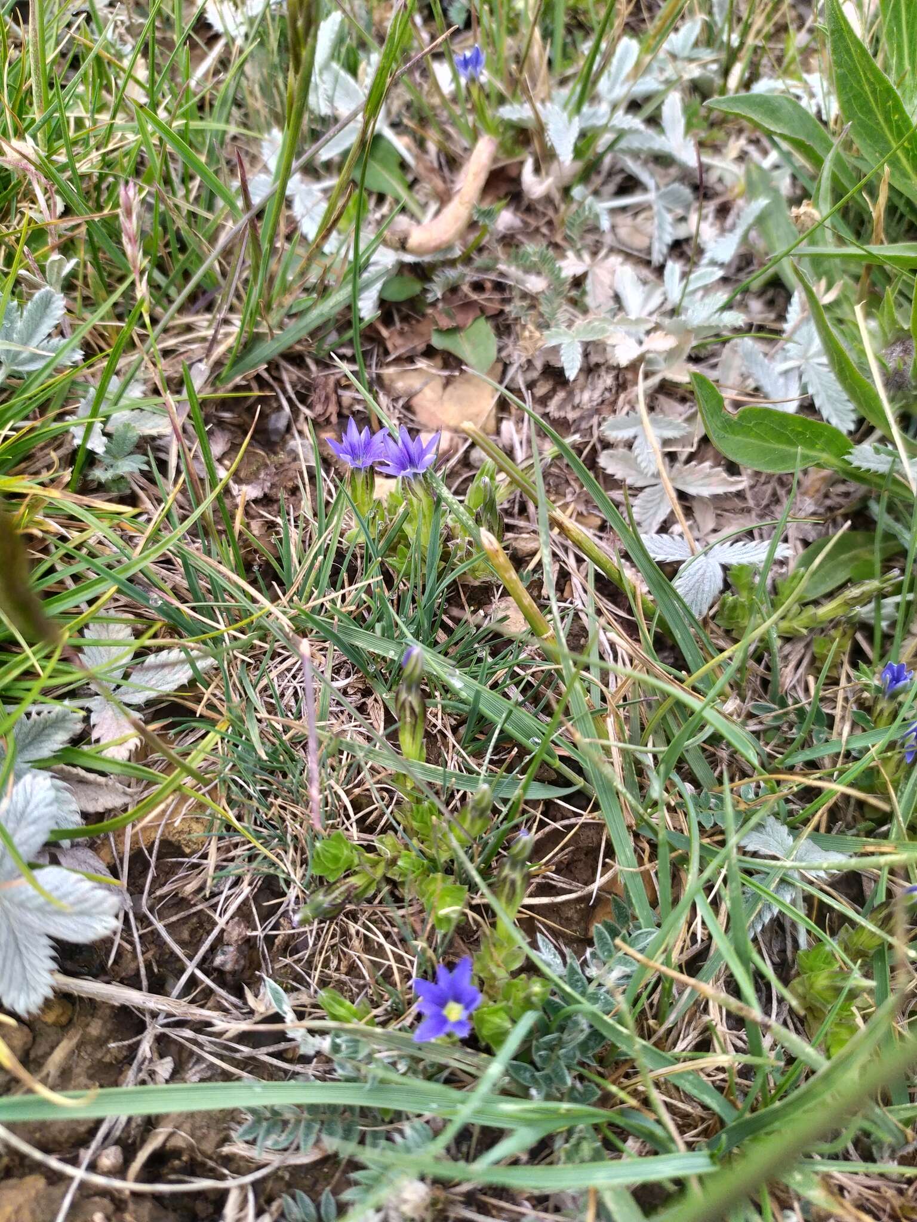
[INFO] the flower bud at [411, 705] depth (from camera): 19.3 cm
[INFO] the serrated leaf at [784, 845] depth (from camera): 20.1 cm
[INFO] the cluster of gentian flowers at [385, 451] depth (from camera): 21.6 cm
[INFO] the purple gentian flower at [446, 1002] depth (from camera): 17.4 cm
